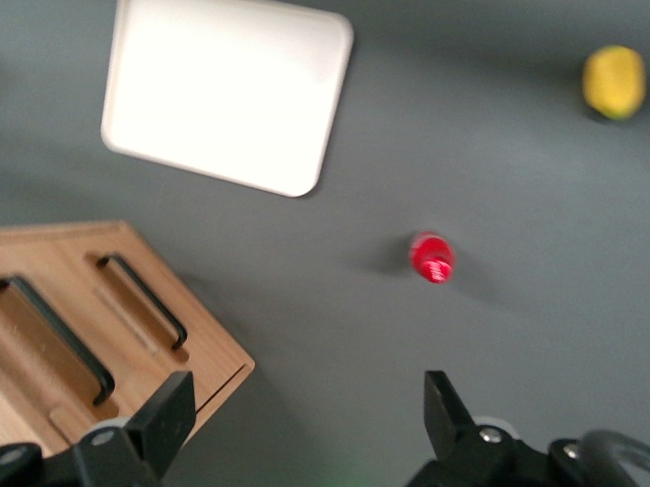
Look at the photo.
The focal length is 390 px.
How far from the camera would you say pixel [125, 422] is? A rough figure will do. 11 cm.
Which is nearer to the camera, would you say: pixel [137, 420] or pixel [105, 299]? That would be pixel [137, 420].
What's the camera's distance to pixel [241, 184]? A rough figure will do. Its depth is about 63 cm.
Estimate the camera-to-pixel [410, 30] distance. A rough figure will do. Estimated at 56 cm.
